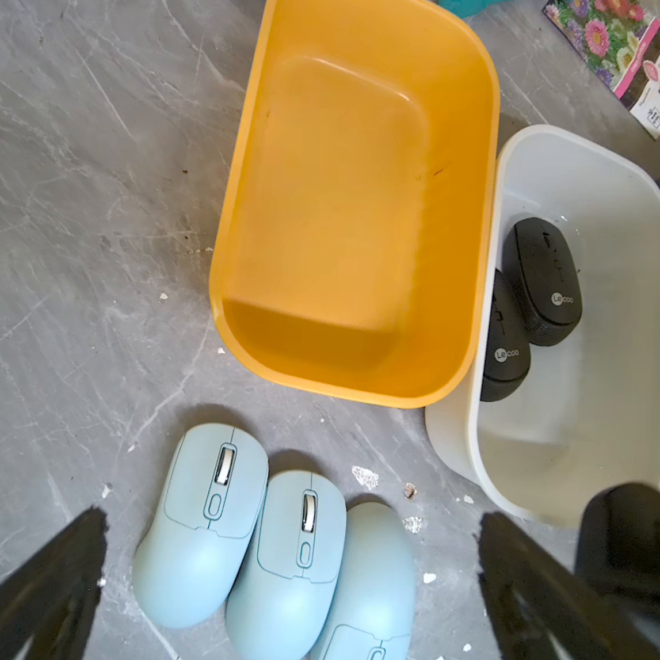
Does the end effector need a leftward or rightward shift to align with the yellow bin seen at 350,266? Reply in plain English.
=> Right, I think.
For alignment with the black mouse seen at 538,264, what lateral step should the arm take? A rough figure will do. Reply in plain English.
=> From here, 197 millimeters right.
In the wrist camera image, what side-to-side and up-down translation aligns the tool tip with the light blue mouse seen at 193,547? A rough figure will do. Reply in plain English.
=> Move the gripper 50 millimeters left and 107 millimeters down.
How much approach distance remains between the fingertips and the black mouse seen at 538,264? A rough figure will do. Reply in plain English.
=> Looks like 224 millimeters.
Would moving the gripper 93 millimeters in its pointing direction leave it still before the white bin seen at 576,437? Answer yes or no.
=> yes
distance left right from fingers to the white bin seen at 576,437? A rough figure will do. Reply in plain English.
=> 239 millimeters right to line up with the white bin seen at 576,437.
